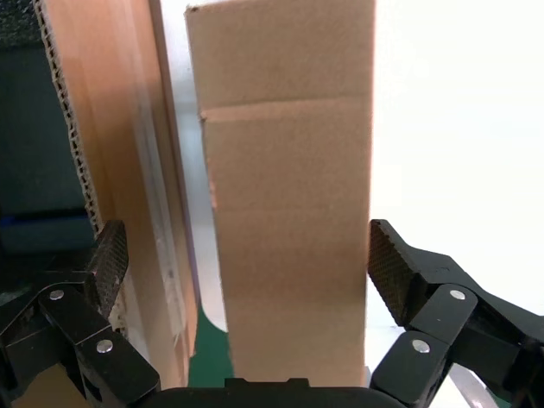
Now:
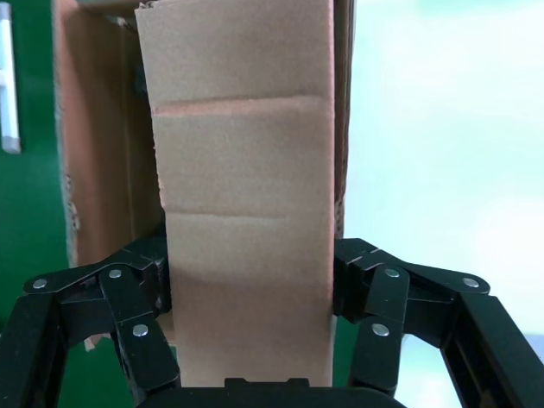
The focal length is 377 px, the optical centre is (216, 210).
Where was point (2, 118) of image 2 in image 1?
out of view
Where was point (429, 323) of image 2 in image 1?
on the gripper
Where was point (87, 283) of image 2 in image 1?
on the gripper
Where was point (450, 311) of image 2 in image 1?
on the gripper
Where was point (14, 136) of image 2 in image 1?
out of view
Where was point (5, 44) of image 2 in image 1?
out of view
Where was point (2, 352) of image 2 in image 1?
on the gripper
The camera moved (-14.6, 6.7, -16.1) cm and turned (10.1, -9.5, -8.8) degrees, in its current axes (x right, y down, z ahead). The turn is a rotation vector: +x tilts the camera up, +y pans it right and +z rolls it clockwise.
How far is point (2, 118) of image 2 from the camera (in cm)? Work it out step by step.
In image 1: out of view, so can't triangulate
Depth by eye ≈ 133.4 cm
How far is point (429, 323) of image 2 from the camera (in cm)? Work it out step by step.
In image 1: it moves with the camera, so can't triangulate
Depth by eye ≈ 11.4 cm
